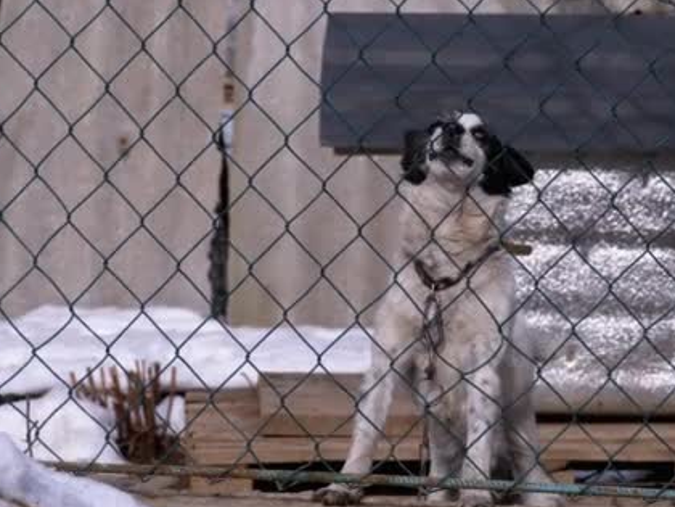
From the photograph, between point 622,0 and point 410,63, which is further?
point 622,0

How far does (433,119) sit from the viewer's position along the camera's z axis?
32.0 feet

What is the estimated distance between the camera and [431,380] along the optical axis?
875cm

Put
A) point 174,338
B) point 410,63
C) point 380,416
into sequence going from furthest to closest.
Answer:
point 174,338 > point 410,63 > point 380,416

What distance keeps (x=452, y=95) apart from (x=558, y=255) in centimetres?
86

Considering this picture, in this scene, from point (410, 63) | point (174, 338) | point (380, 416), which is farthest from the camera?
point (174, 338)

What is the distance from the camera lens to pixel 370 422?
7.77m

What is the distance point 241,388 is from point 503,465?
7.07 ft

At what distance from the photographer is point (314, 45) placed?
43.8 feet

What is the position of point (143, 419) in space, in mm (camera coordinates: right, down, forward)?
(-674, 576, 11028)

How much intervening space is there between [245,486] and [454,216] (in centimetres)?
132

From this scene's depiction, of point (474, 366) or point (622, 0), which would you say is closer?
point (474, 366)

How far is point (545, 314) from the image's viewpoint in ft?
34.6

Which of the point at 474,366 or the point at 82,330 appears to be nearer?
the point at 474,366

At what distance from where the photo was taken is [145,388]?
34.1 ft

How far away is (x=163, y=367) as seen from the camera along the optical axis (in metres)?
11.5

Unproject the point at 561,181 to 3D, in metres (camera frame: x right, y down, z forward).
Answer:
(0.74, -0.24, 10.45)

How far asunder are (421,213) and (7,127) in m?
4.99

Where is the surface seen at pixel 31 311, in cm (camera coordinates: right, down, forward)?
(-133, 25, 1374)

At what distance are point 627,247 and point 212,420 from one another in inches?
59.3

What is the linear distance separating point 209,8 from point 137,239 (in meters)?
1.05

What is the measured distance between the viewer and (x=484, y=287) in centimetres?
879

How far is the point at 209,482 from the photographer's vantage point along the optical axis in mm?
9573
